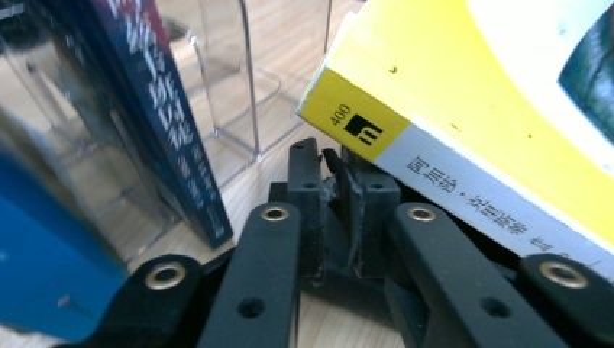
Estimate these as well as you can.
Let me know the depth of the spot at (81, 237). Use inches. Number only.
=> 5.2
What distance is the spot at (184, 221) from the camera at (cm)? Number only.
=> 19.1
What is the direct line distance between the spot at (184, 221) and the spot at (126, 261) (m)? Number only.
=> 0.038
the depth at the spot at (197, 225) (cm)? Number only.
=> 16.8
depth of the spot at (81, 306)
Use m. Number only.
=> 0.126
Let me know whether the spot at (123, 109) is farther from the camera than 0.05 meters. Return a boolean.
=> True
